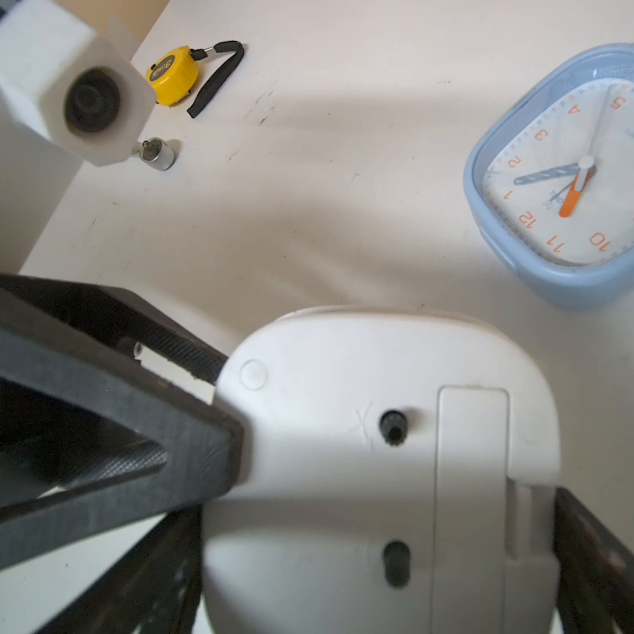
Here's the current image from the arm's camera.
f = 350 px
The blue clock lies ahead of the gripper tips, along the gripper axis, by 9.5 centimetres.
Lining up the fingers on the blue clock means moving them 10.1 centimetres to the right and 7.3 centimetres up.
